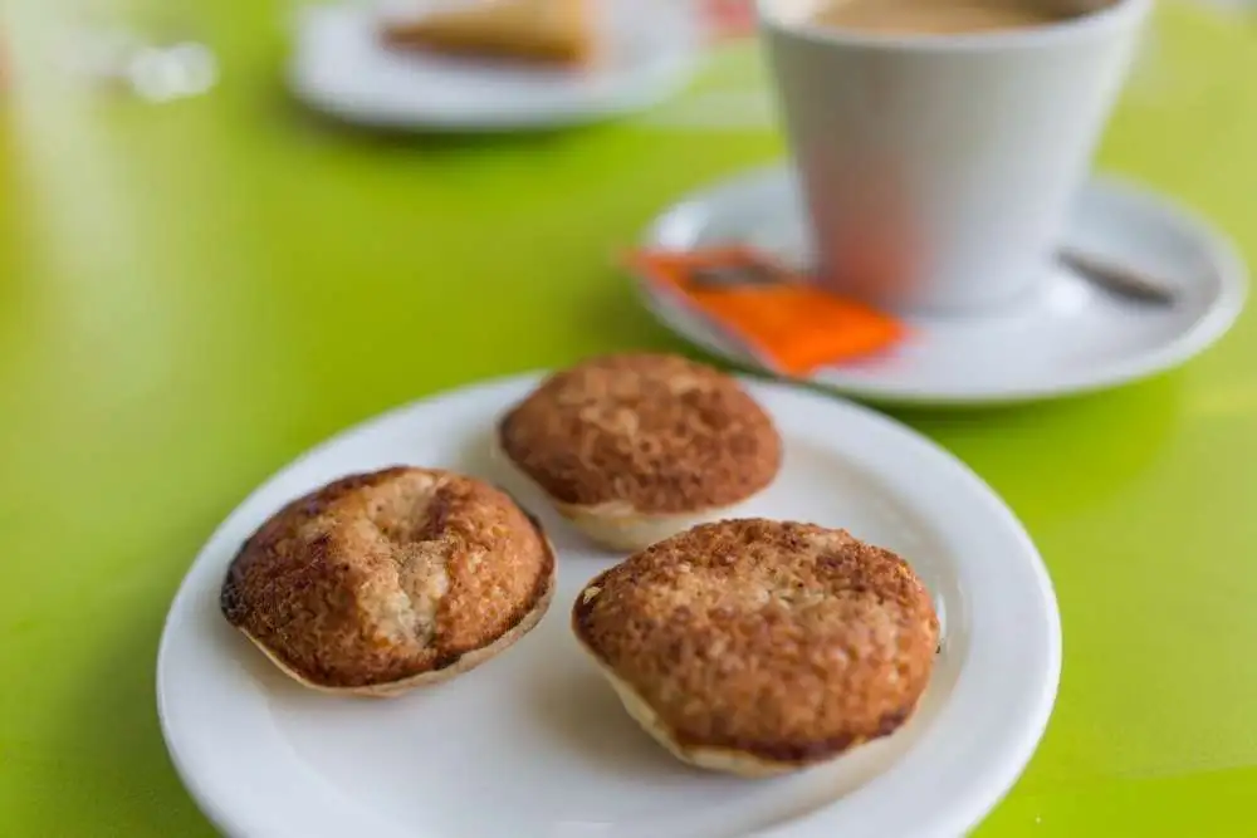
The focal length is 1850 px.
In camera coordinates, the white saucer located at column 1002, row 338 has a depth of 44 cm.
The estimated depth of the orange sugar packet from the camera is 45 cm.
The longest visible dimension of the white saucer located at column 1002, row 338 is 14 cm.
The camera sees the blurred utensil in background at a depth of 46 cm.
